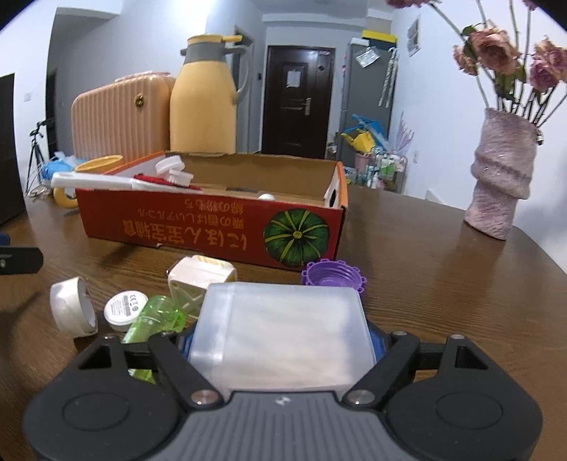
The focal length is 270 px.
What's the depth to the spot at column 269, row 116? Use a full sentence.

The distance between the lens and the spot at column 269, row 116 is 4.454m.

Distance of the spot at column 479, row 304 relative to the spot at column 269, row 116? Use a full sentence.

Taking depth into account, the spot at column 269, row 116 and the spot at column 479, row 304 are 4.755m apart.

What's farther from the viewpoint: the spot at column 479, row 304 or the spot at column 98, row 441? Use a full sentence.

Of the spot at column 479, row 304 and the spot at column 98, row 441, the more remote from the camera is the spot at column 479, row 304.

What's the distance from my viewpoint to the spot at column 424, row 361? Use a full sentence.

Along the camera's viewing axis, the spot at column 424, row 361 is 0.079m out.

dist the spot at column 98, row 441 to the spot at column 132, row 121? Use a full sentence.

The Euclidean distance from the spot at column 98, row 441 to the spot at column 132, row 121 measures 0.591m.

